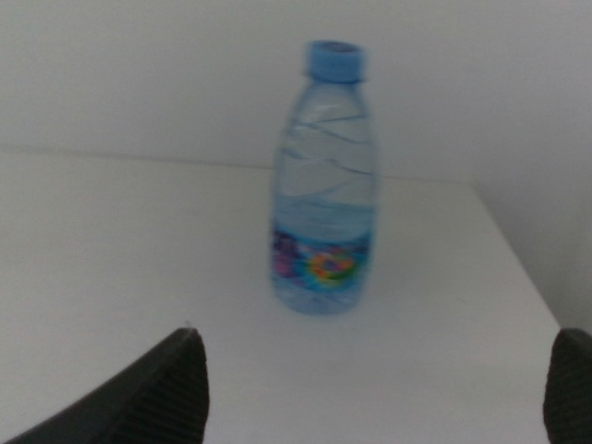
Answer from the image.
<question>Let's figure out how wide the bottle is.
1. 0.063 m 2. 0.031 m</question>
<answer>1</answer>
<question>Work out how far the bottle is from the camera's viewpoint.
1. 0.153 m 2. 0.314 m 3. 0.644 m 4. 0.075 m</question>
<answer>2</answer>
